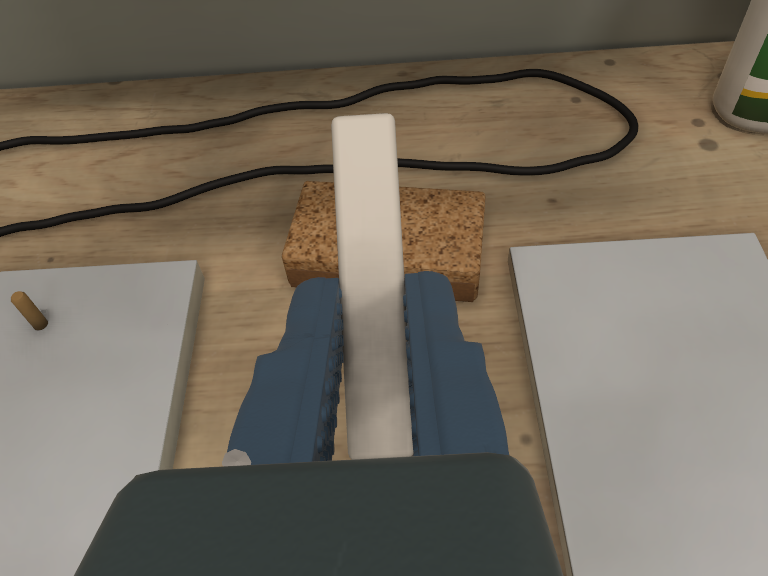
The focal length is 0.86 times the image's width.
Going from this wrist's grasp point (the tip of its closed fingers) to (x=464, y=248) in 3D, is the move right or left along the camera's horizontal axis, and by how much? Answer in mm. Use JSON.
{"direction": "right", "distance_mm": 46}

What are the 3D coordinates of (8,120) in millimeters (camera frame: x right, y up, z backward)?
(-284, 126, -500)

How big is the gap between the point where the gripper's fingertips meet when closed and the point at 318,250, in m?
0.20

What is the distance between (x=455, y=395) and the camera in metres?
0.11

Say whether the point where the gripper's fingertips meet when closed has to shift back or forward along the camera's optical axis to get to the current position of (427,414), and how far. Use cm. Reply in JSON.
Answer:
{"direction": "back", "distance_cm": 5.9}

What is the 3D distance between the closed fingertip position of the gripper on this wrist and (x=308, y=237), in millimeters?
211

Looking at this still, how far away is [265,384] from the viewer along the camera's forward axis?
0.12 meters

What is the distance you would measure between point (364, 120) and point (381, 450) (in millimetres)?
80

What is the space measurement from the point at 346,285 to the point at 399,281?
1.3 cm

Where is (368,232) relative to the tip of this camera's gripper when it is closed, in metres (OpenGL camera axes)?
(-0.001, 0.018, 0.007)

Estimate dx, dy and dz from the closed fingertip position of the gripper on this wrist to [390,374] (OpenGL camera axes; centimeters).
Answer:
(0.4, -1.6, 1.0)

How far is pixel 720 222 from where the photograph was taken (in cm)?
40.1

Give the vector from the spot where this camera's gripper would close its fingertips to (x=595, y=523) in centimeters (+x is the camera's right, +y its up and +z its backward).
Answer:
(9.3, -9.7, -11.6)

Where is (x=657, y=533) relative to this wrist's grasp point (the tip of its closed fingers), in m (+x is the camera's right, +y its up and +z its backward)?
(0.119, -0.100, -0.113)

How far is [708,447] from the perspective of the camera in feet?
0.99

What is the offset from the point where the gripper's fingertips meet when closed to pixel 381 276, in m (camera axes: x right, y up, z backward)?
(0.002, 0.007, 0.008)

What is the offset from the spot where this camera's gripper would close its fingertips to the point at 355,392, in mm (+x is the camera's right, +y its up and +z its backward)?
(-4, -21, 10)

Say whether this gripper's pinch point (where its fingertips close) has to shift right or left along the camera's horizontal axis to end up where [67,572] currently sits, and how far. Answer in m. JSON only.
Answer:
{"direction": "left", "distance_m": 0.131}

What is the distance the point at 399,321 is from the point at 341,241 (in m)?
0.02

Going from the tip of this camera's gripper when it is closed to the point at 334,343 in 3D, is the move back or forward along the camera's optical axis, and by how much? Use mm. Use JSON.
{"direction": "back", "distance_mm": 31}
